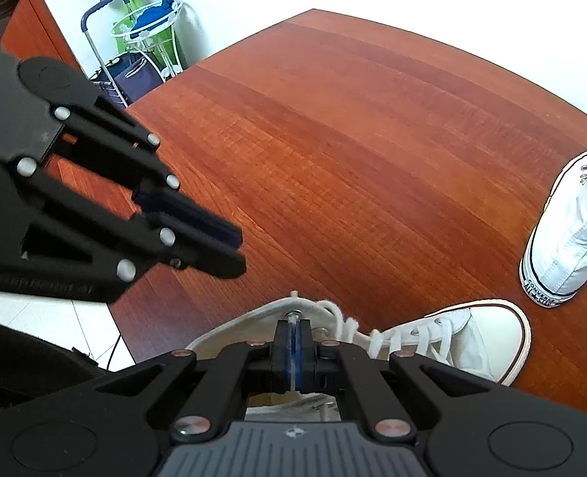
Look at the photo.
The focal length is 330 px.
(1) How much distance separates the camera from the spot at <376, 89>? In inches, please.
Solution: Somewhere near 18.4 inches.
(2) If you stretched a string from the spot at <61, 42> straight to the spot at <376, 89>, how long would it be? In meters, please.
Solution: Around 0.997 meters.
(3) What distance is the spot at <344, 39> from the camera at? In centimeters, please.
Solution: Roughly 58.8 centimeters.
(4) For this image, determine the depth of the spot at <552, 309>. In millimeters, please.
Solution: Its depth is about 243 millimeters.
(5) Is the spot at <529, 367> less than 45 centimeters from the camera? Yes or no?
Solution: yes
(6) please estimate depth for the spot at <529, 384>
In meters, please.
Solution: Depth: 0.215 meters.
